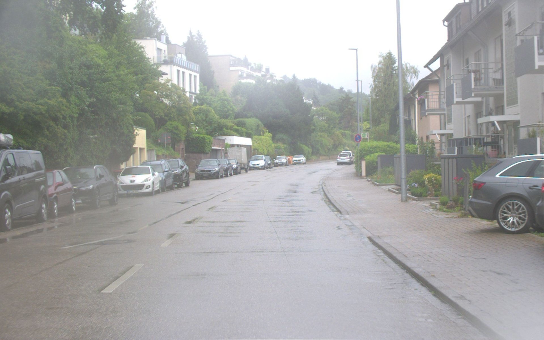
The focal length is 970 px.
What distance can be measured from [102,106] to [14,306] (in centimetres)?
3773

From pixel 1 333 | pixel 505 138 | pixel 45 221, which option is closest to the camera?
pixel 1 333

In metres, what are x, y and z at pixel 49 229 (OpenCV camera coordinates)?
(-5.82, 1.64, 25.65)

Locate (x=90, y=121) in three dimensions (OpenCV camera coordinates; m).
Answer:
(-8.86, -2.18, 47.86)

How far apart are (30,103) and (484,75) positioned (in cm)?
2196

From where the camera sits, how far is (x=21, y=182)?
74.3ft

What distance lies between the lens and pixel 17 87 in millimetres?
33627

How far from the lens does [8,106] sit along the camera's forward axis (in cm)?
3392

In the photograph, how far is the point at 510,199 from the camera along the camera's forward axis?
1715cm

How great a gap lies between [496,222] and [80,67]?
91.9ft

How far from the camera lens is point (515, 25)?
34.7 m

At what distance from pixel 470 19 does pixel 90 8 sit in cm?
2958

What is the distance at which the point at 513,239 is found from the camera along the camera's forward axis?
675 inches

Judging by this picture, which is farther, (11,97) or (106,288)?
(11,97)

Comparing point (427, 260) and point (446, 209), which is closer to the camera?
point (427, 260)

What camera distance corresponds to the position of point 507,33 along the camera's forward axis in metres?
39.1

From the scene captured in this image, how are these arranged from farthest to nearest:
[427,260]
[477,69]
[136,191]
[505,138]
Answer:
[477,69], [136,191], [505,138], [427,260]

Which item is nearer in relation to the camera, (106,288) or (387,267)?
(106,288)

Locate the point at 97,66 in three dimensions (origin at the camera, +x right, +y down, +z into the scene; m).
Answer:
(-8.79, -5.07, 49.32)

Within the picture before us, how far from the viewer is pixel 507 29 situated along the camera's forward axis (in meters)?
39.1

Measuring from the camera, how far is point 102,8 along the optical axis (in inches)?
2867

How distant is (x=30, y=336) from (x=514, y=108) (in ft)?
93.7

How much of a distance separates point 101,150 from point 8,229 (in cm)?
2832
